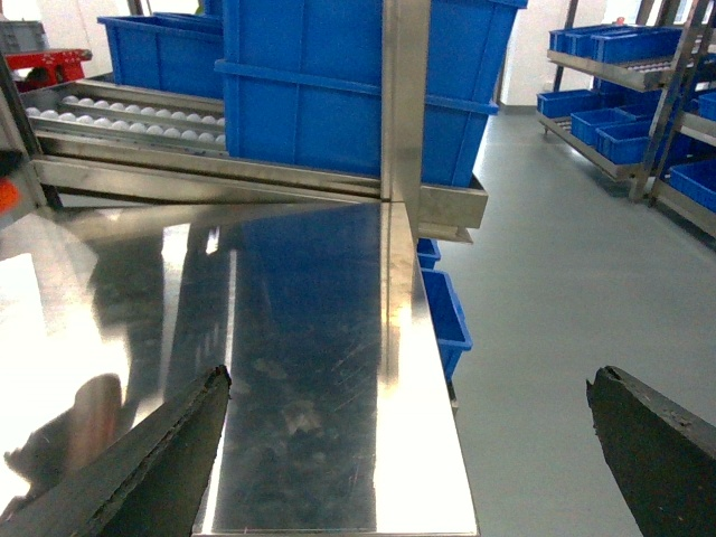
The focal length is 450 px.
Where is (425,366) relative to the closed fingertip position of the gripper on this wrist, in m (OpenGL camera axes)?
(0.046, -0.057, -0.309)

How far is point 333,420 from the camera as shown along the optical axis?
0.355 metres

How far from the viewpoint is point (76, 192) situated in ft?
2.533

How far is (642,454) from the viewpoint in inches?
3.22

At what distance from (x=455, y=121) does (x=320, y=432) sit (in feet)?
1.996

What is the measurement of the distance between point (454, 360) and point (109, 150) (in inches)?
33.26

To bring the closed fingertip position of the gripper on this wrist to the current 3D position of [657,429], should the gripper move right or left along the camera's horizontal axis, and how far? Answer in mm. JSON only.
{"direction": "right", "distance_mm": 41}

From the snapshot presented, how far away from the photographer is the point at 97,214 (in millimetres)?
722

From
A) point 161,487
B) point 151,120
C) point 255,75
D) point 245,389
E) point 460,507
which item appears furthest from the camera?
point 151,120

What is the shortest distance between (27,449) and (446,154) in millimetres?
707

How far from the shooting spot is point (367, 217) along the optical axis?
0.710 meters

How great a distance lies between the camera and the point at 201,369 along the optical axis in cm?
40.5

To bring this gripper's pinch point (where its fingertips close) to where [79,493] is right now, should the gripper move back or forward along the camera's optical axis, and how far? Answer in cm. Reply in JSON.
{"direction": "back", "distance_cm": 3.5}

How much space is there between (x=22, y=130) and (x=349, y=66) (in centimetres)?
53.0

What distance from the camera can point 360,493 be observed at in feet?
0.983

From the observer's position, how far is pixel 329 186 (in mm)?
790

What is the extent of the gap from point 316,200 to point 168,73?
2.325ft

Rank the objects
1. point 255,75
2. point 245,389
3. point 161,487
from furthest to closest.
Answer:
point 255,75
point 245,389
point 161,487

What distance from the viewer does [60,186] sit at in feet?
2.486

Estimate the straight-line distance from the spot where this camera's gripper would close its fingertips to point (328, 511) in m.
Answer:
0.230

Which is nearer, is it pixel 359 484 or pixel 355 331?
pixel 359 484

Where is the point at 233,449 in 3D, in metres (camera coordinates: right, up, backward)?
(-0.097, -0.126, -0.330)

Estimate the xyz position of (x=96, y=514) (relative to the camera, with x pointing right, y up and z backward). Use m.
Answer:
(-0.038, -0.033, -0.063)

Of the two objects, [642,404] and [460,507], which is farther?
[460,507]

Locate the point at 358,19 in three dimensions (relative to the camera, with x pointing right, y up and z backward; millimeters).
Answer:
(-11, 407, -700)

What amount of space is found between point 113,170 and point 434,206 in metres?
0.552

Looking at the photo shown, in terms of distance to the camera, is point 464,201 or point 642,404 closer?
point 642,404
